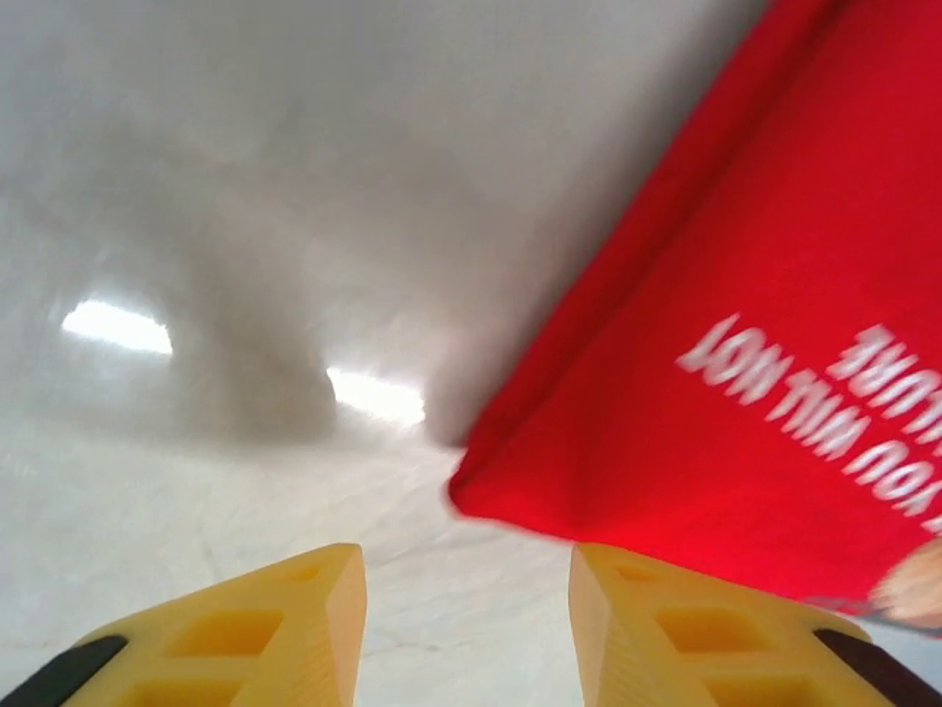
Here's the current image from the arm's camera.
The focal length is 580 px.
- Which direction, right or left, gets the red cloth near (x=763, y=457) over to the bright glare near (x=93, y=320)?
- left
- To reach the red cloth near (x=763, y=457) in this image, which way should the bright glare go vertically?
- down
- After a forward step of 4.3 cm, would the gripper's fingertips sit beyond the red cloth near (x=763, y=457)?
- yep
